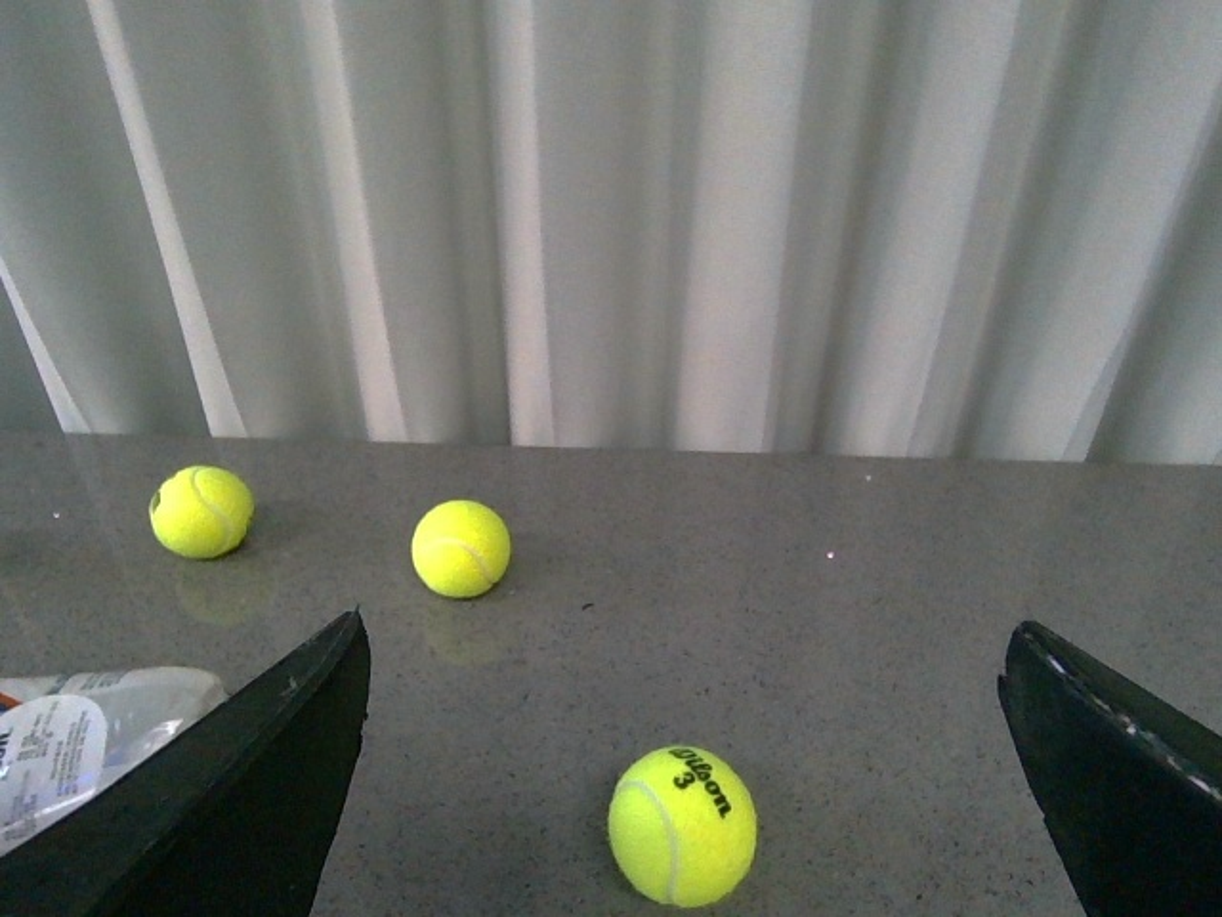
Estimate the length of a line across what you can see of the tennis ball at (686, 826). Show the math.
True span ~ 6.4 cm
Opposite edges: (610, 826), (755, 826)
Span in pixels = 755 - 610 = 145 px
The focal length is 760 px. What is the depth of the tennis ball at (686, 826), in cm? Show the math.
Distance = focal length * true span / span in pixels = 760 * 6.4 / 145 = 33.5 cm
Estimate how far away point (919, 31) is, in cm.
56.9
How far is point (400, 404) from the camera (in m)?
0.709
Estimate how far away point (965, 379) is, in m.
0.728
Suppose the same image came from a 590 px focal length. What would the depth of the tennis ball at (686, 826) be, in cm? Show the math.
Distance = focal length * true span / span in pixels = 590 * 6.4 / 145 = 26.0 cm
